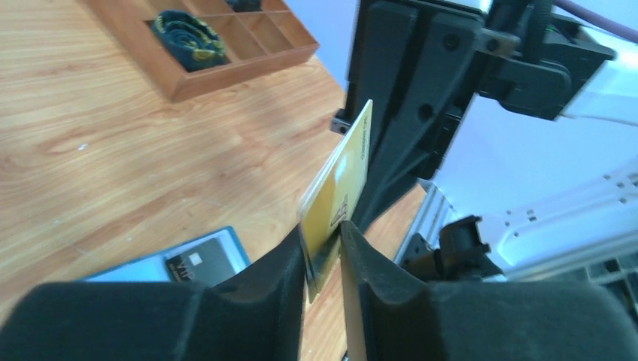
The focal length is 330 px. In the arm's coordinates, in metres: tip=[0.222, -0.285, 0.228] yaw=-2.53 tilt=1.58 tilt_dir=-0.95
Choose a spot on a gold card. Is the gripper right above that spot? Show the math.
Gold card: at (331, 195)
Where the gripper would land: (172, 332)
Offset right in the image: about -0.015 m (measured in the arm's xy plane; from this camera angle, the point appears right of the landing spot)
Offset up in the image: about -0.008 m (measured in the arm's xy plane; from this camera angle, the point appears above the landing spot)
Image right, in the arm's axes = (cos(yaw), sin(yaw)) = (cos(-2.53), sin(-2.53)) = (-0.819, -0.574)
Image up, in the arm's axes = (-sin(yaw), cos(yaw)) = (0.574, -0.819)
Move = offset right * image right + offset up * image up = -0.015 * (-0.819, -0.574) + (-0.008) * (0.574, -0.819) = (0.008, 0.015) m
Target = tip + move = (0.222, -0.285) + (0.008, 0.015) = (0.230, -0.270) m
Length of the move = sqrt(0.008^2 + 0.015^2) = 0.017 m
Lined up (within 0.02 m)? 0.017 < 0.02, so yes
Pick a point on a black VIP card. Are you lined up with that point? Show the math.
Black VIP card: at (200, 265)
Where the gripper would land: (172, 332)
Offset right in the image: about 0.004 m
Offset up in the image: about 0.060 m
Image right, in the arm's axes = (cos(yaw), sin(yaw)) = (cos(-2.53), sin(-2.53)) = (-0.819, -0.574)
Image up, in the arm's axes = (-sin(yaw), cos(yaw)) = (0.574, -0.819)
Move = offset right * image right + offset up * image up = 0.004 * (-0.819, -0.574) + 0.060 * (0.574, -0.819) = (0.031, -0.051) m
Target = tip + move = (0.222, -0.285) + (0.031, -0.051) = (0.253, -0.336) m
Length of the move = sqrt(0.031^2 + (-0.051)^2) = 0.060 m
Lined up (within 0.02 m)? 0.060 >= 0.02, so no
